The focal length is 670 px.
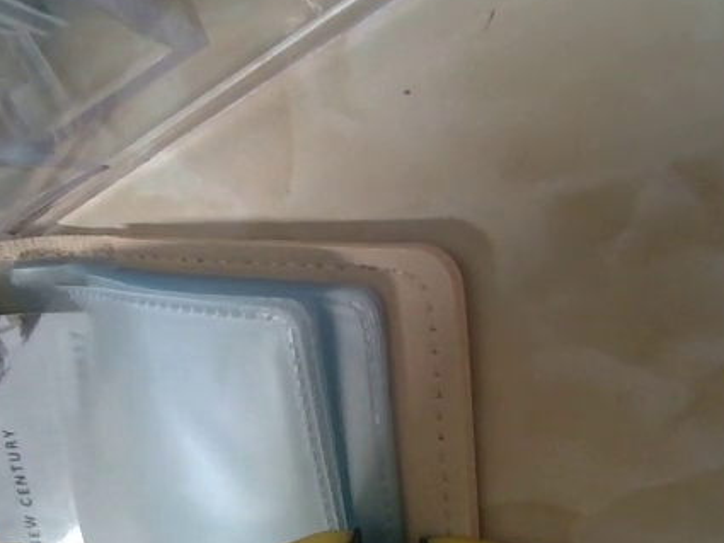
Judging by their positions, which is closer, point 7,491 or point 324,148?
point 324,148

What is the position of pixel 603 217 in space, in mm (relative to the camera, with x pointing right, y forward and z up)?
(26, 70, 6)

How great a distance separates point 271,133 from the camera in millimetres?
89

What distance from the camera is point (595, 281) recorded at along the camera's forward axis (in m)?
0.072

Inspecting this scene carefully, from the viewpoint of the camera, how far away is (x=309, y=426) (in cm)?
8.6

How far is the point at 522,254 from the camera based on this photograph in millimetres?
76

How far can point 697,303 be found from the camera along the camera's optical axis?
0.067 meters

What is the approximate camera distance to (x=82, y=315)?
10.3 centimetres

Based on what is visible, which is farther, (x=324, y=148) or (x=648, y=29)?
(x=324, y=148)

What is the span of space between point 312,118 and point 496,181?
25 millimetres

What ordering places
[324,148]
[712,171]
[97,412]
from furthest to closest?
1. [97,412]
2. [324,148]
3. [712,171]

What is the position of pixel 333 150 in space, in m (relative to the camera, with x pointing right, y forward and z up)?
(-0.004, 0.085, 0.015)

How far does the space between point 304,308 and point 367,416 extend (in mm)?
16

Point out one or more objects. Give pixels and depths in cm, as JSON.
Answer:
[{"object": "card holder", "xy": [438, 387], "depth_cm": 8.1}]

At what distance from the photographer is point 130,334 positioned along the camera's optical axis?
99 mm

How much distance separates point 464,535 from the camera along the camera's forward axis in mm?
85
